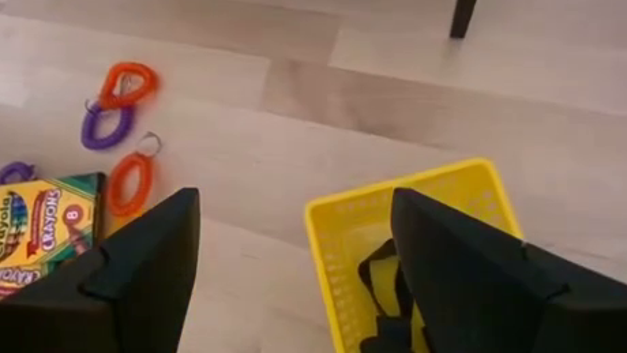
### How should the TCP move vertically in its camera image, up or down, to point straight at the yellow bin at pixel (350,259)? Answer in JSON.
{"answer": "down"}

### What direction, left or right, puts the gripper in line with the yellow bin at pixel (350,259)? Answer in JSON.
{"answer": "right"}

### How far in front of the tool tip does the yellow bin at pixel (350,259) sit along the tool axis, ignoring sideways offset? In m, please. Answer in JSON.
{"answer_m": 0.162}

